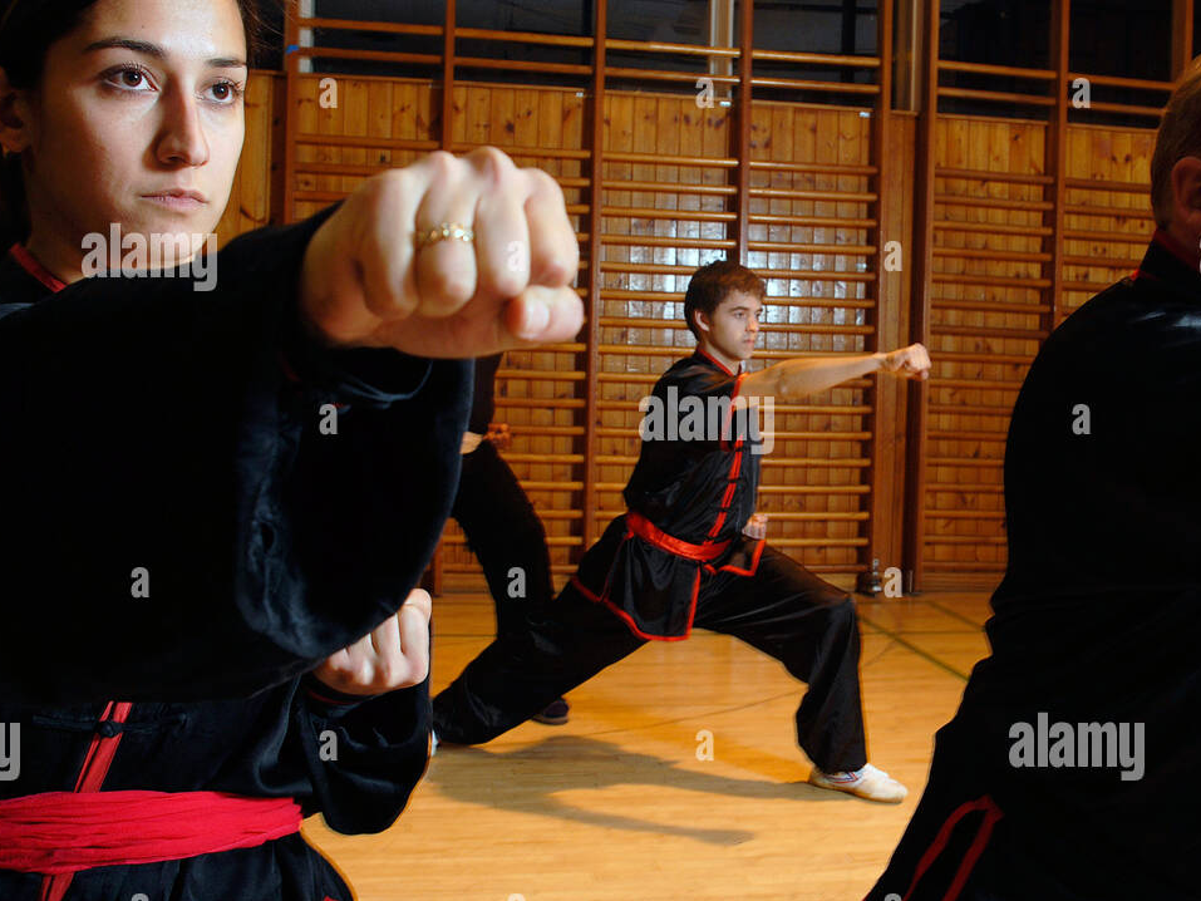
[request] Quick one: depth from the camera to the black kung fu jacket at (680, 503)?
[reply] Roughly 422.2 cm.
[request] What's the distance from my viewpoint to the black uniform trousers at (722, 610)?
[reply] Roughly 430.0 cm.
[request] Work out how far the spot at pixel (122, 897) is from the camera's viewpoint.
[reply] Roughly 191.3 cm.
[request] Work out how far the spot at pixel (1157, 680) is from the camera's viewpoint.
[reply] Roughly 214.7 cm.
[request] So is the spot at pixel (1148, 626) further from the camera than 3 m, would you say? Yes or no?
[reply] No.
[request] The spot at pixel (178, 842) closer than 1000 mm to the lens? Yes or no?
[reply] No.
